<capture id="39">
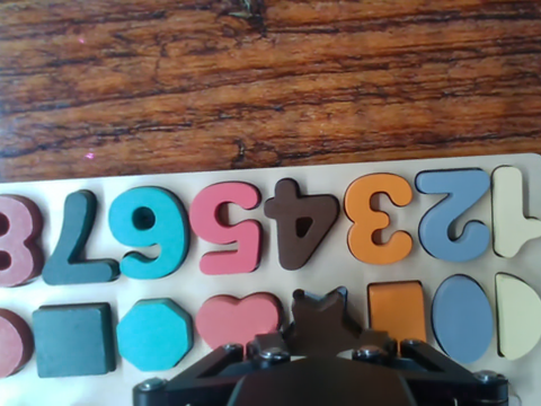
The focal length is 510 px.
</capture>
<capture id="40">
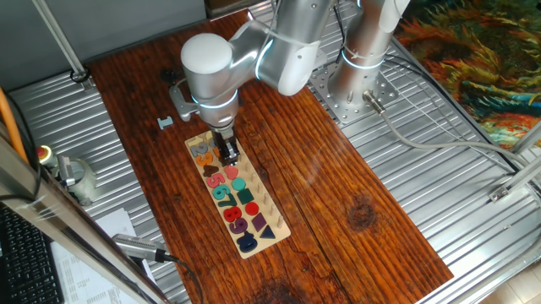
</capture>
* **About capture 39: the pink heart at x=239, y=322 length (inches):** 1.7
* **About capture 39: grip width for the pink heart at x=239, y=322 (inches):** 0.9
